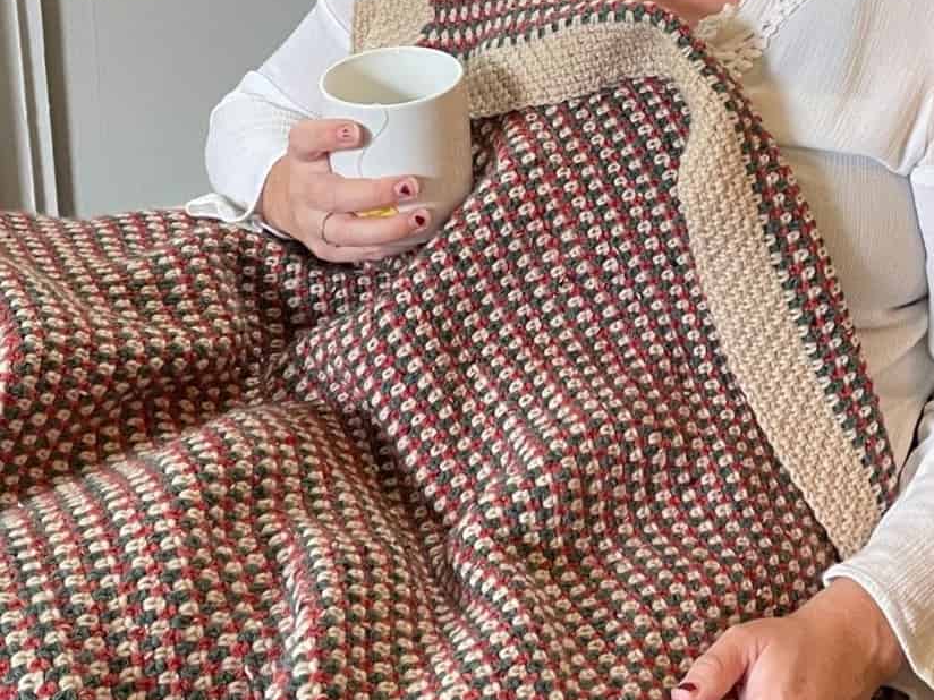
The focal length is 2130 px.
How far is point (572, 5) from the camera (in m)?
1.271
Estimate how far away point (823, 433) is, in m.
1.244
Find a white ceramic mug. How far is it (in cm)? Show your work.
Pixel: (406, 124)
Edges: (365, 51), (451, 212)
Size in pixels = √((451 − 365)² + (212 − 51)²) = 183 px
Actual size ≈ 10.6 cm
Distance from the camera = focal length × actual size ÷ size in pixels = 2130 × 10.6 ÷ 183 = 123.4 cm
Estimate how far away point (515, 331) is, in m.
1.248
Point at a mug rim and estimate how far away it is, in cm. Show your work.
Pixel: (392, 50)
Edges: (320, 83), (465, 71)
Size in pixels = √((465 − 320)² + (83 − 71)²) = 145 px
Actual size ≈ 8.4 cm
Distance from the camera = focal length × actual size ÷ size in pixels = 2130 × 8.4 ÷ 145 = 123.4 cm
